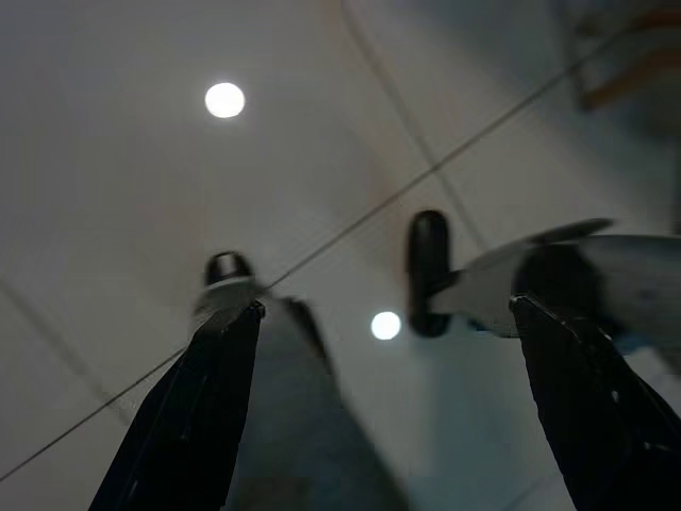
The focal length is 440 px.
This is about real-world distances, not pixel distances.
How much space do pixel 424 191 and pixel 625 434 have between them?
62.5cm

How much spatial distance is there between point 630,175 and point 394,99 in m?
0.52

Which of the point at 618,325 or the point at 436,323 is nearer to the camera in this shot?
the point at 618,325

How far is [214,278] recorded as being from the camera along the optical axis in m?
0.59

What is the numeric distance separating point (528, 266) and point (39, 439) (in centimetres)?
64.0

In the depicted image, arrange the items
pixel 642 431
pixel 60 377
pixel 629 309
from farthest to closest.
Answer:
pixel 60 377 → pixel 629 309 → pixel 642 431

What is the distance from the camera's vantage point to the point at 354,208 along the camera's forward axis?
25.65 inches

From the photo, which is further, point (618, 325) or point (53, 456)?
point (53, 456)

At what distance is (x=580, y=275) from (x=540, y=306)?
262 mm

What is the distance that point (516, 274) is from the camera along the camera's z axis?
0.40 m

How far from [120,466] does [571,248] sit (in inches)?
13.69

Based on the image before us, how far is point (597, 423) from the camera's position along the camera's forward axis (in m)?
0.08

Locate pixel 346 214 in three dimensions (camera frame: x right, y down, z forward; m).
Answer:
(0.002, -0.060, 0.649)

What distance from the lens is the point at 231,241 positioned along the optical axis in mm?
608

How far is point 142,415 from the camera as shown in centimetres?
7.2

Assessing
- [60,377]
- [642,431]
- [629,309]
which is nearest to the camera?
[642,431]

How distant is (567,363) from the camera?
0.285 ft

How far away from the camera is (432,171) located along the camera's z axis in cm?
67.8

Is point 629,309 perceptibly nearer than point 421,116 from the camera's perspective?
Yes

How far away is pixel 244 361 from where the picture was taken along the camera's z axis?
0.10 metres

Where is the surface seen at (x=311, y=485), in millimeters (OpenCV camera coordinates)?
(-8, 55, 103)

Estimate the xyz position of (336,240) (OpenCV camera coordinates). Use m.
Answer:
(-0.012, -0.022, 0.651)

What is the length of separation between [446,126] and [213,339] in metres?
0.65
